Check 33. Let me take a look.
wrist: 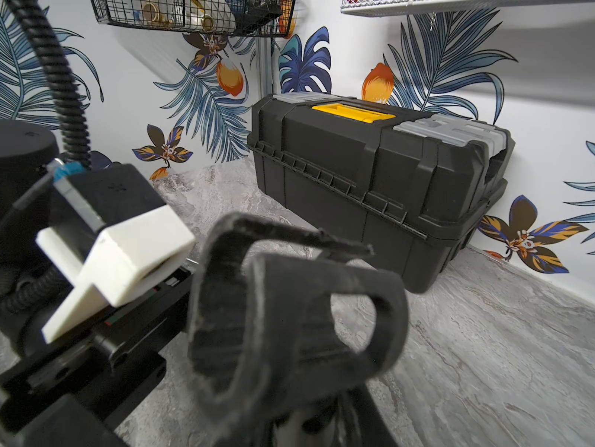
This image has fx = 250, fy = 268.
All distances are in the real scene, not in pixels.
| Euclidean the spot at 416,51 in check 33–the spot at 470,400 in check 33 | 47 centimetres |
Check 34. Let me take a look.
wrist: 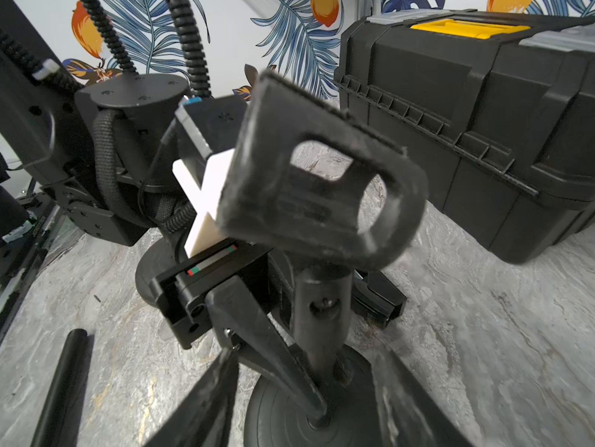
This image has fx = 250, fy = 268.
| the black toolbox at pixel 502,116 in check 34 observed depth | 22 centimetres |
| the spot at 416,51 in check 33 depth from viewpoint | 42 centimetres |
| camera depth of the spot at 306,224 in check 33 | 47 centimetres |
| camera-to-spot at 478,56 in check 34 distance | 24 centimetres |
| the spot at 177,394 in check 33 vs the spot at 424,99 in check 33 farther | The spot at 424,99 in check 33 |
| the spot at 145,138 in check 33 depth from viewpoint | 64 centimetres |
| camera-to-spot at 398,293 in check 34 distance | 24 centimetres |
